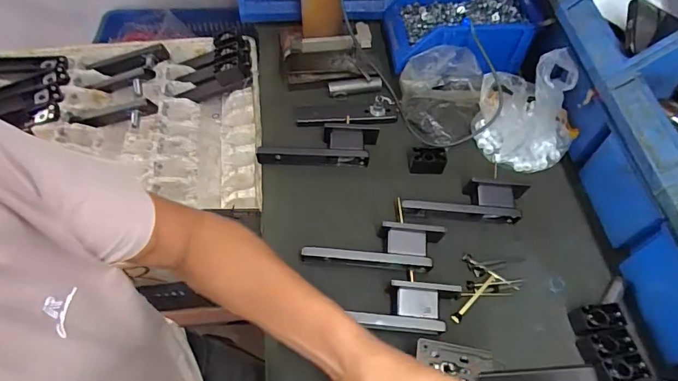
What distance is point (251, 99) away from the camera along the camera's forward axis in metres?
0.795

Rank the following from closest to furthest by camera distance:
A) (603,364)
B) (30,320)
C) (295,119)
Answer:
(30,320) < (603,364) < (295,119)

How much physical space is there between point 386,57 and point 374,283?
424 mm

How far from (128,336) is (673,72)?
661mm

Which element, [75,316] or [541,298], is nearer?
[75,316]

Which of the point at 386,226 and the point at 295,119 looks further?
the point at 295,119

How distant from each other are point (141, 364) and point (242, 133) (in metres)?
0.432

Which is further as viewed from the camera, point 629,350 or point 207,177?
point 207,177

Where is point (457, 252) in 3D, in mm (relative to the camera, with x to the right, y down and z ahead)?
(164, 86, 581)

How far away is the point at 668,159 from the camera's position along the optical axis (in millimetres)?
440

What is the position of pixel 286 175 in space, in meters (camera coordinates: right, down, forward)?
(-0.081, -0.023, 0.652)

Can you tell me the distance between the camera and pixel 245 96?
2.631ft

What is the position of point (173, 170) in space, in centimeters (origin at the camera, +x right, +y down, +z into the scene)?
(-28.5, -3.5, 72.5)

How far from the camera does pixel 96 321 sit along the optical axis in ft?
1.150

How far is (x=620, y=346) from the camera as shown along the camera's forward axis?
497 millimetres

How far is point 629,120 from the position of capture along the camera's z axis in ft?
1.586

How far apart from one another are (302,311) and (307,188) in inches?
12.28

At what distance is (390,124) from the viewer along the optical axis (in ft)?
2.325

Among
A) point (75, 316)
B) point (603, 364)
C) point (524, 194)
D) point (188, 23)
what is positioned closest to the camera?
point (75, 316)

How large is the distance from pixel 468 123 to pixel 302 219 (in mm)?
323

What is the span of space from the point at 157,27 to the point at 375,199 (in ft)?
3.176

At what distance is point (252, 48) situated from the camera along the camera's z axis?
876 mm

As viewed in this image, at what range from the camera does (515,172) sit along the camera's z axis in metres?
0.666
